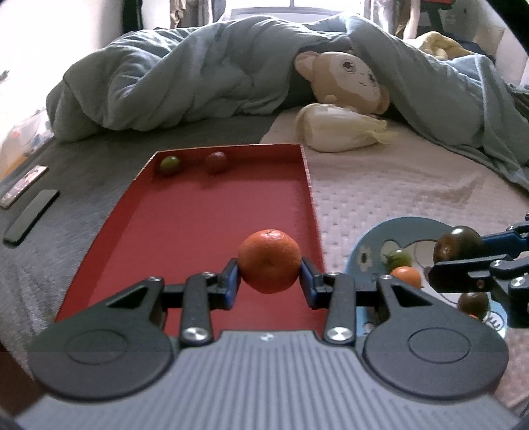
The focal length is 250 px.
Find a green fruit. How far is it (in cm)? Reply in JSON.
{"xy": [399, 257], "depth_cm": 22.2}
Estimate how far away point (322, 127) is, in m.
0.390
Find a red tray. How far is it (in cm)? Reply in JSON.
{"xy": [181, 226], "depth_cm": 28.5}
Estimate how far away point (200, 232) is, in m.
0.277
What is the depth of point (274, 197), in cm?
32.1
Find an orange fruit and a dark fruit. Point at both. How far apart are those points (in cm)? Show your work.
Orange fruit: at (268, 259), depth ≈ 13.6 cm
Dark fruit: at (217, 160), depth ≈ 35.6 cm
Gap across the image ≈ 12.2 cm
Depth gap = 35.6 − 13.6 = 22.0 cm
Total distance = √(gap across the image² + depth gap²) = √(12.2² + 22.0²) = 25.2 cm
